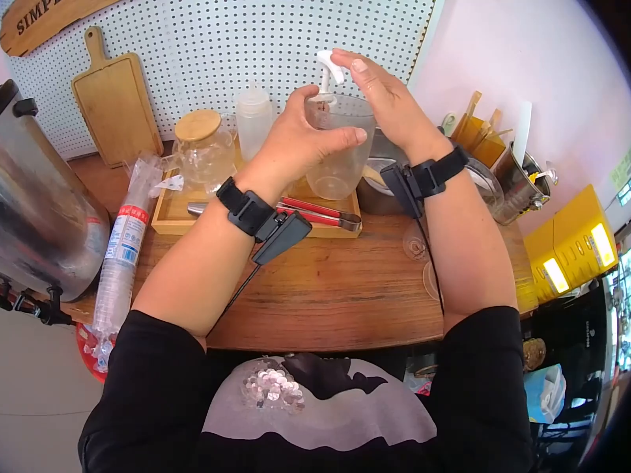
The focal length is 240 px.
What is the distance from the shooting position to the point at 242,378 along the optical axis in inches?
8.21

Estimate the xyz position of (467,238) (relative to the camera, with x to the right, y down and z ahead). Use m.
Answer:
(0.159, 0.002, 0.217)

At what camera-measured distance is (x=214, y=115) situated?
1.228 feet

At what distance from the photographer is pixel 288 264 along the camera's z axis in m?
0.413

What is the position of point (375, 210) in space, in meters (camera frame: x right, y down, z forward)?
(0.120, -0.052, 0.475)

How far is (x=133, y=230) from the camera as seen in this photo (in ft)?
1.101

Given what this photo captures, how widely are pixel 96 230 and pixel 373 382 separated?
49.8cm

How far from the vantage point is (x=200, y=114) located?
1.217 feet

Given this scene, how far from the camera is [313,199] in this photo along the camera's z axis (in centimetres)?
44.9

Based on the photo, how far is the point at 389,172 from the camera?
0.275 m

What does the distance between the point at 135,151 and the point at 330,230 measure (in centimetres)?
47.8

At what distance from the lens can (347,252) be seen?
0.440 meters

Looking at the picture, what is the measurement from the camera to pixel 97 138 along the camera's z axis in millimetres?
364

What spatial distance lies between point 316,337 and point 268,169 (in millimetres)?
274

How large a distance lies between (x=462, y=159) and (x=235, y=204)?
23.9 cm

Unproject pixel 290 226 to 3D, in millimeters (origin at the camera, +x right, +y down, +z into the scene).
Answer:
(-26, -10, 250)

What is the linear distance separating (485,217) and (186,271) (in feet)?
1.012

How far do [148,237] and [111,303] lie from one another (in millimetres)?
148
